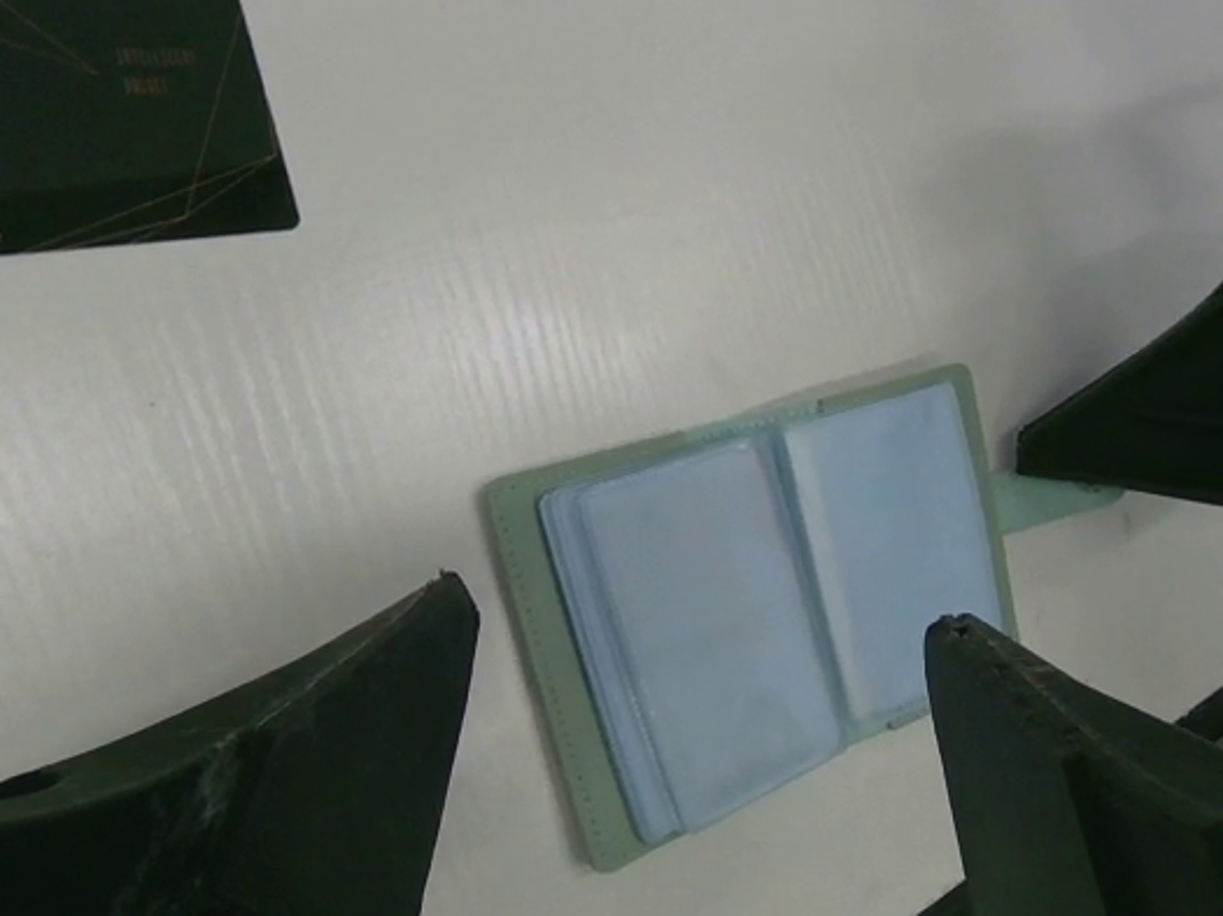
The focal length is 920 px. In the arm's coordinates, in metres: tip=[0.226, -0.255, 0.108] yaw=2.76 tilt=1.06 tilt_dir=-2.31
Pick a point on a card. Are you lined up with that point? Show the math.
Card: pixel (126, 108)
Where the gripper would land if it went straight down: (523, 623)
Offset right in the image ≈ -0.087 m
Offset up in the image ≈ 0.110 m
Image right, in the arm's axes = (cos(yaw), sin(yaw)) = (cos(2.76), sin(2.76)) = (-0.928, 0.372)
Image up, in the arm's axes = (-sin(yaw), cos(yaw)) = (-0.372, -0.928)
Move = offset right * image right + offset up * image up = -0.087 * (-0.928, 0.372) + 0.110 * (-0.372, -0.928) = (0.040, -0.134) m
New position = tip + move = (0.226, -0.255) + (0.040, -0.134) = (0.266, -0.389) m
Length of the move = sqrt(0.040^2 + (-0.134)^2) = 0.140 m
Lined up (within 0.02 m)? 0.140 >= 0.02, so no
